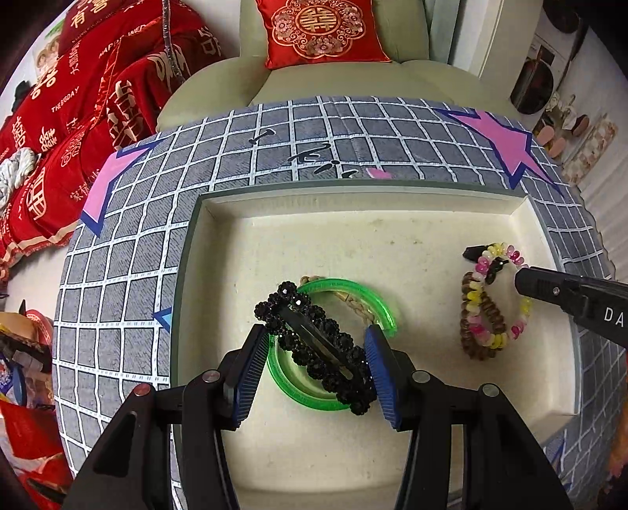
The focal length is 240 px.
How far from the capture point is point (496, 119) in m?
0.277

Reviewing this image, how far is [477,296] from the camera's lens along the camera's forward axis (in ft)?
0.412

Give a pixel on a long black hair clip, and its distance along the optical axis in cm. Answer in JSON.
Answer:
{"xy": [314, 343], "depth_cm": 11.7}

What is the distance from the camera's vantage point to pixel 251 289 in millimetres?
160

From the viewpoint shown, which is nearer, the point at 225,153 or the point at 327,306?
the point at 327,306

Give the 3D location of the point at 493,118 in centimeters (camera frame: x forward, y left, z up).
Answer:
(27.7, -31.1, 26.2)

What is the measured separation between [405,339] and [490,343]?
0.059 metres

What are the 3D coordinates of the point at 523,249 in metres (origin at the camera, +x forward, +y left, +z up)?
(0.172, -0.202, 0.019)

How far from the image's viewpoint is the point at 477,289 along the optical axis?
12.7 cm

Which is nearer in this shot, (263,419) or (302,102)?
(263,419)

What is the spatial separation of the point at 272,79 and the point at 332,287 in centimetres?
69.3

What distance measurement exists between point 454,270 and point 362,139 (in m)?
0.160

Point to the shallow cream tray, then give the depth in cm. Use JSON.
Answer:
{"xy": [393, 192], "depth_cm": 16.8}

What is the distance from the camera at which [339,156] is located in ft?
0.704

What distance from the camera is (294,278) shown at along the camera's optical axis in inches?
6.42

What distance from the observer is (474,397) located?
61 mm

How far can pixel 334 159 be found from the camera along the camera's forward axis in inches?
8.32

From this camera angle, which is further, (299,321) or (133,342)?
(133,342)

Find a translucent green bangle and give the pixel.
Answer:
(338, 288)

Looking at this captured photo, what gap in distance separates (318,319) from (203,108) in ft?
1.775
